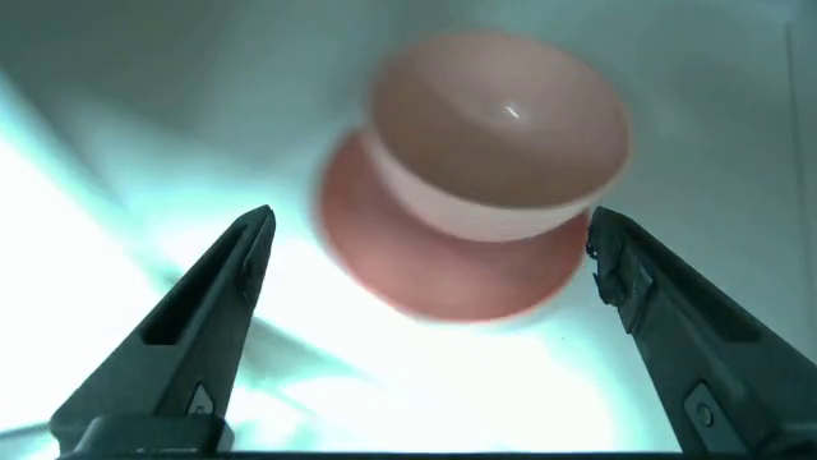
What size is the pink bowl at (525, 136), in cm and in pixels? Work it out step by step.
Real span: about 13.5 cm
Endpoints: (365, 136), (628, 136)
Span in pixels = 628 - 365 = 263 px
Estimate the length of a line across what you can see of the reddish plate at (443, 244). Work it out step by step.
Real span: about 15.1 cm
Endpoints: (319, 200), (562, 287)
Span in pixels = sqrt((562 - 319)^2 + (287 - 200)^2) = 258 px
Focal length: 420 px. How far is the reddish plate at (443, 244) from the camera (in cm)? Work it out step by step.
Distance from the camera = focal length * real span / span in pixels = 420 * 15.1 / 258 = 24.6 cm
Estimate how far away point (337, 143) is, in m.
0.285
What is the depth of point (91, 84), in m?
0.326
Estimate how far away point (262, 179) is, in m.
0.279
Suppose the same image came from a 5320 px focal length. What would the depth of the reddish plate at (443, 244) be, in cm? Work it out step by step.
Distance from the camera = focal length * real span / span in pixels = 5320 * 15.1 / 258 = 311.4 cm
